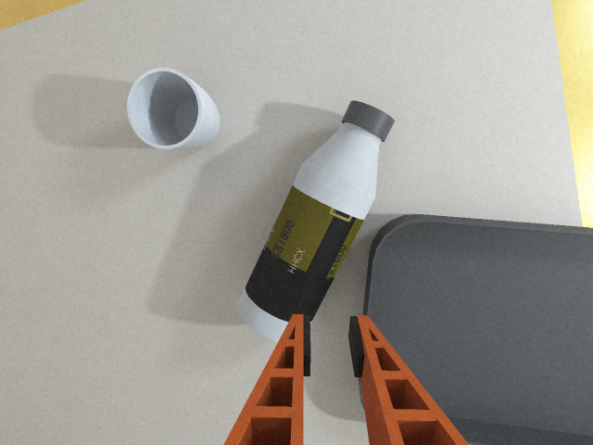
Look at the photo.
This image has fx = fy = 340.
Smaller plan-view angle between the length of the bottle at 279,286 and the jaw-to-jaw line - 65°
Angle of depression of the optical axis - 79°
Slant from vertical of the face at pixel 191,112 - 90°
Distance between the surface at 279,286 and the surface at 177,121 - 0.143m
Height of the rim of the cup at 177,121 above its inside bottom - 0.047m
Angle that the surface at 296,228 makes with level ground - 24°
